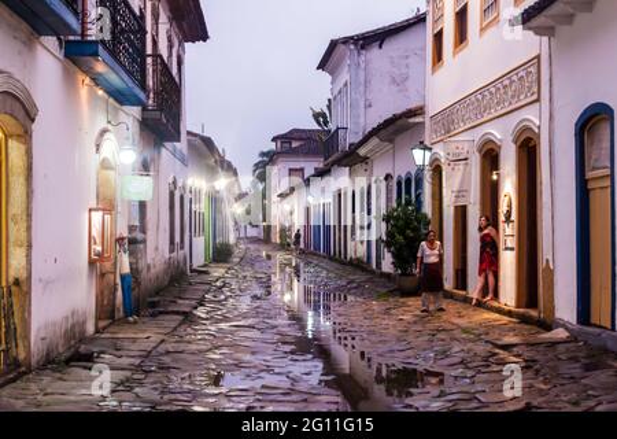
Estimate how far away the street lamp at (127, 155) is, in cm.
1344.5
